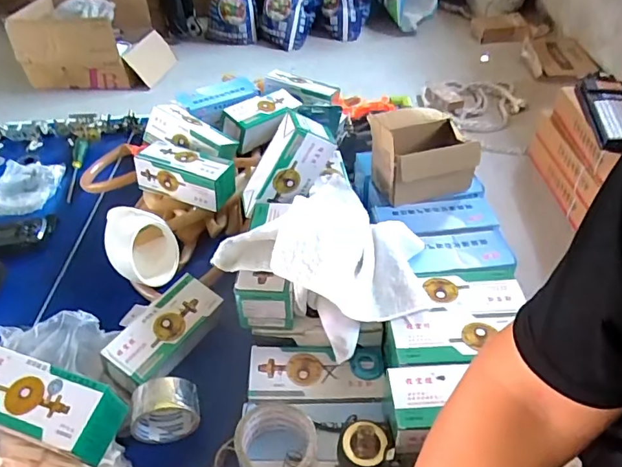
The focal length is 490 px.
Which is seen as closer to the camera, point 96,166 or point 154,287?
point 154,287

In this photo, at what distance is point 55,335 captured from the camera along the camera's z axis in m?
0.669

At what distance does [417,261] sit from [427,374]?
0.181 m

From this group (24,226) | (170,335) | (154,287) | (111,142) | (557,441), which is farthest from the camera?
(111,142)

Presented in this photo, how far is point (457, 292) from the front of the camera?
65.9 centimetres

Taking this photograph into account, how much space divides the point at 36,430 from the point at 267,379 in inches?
10.57

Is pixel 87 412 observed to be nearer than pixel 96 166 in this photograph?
Yes

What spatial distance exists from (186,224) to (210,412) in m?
0.377

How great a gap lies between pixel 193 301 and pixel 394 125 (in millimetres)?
427

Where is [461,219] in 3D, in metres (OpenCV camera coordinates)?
(0.238, -0.023, 0.778)

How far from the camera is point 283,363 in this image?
0.656 meters

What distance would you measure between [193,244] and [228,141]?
0.226 meters

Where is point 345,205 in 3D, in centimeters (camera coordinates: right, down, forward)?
(5.1, -4.3, 73.0)

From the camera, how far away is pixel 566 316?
12.17 inches

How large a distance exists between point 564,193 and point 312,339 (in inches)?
86.29

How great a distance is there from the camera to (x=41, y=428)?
1.722 ft

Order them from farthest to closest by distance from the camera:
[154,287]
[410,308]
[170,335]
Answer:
[154,287]
[170,335]
[410,308]

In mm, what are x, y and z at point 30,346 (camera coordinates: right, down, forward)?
(-386, 156, 663)

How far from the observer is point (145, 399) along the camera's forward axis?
62.3cm

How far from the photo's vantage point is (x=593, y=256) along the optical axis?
303mm

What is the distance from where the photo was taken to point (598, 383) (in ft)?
0.983

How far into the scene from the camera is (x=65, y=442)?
0.521 meters

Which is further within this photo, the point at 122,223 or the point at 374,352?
the point at 122,223
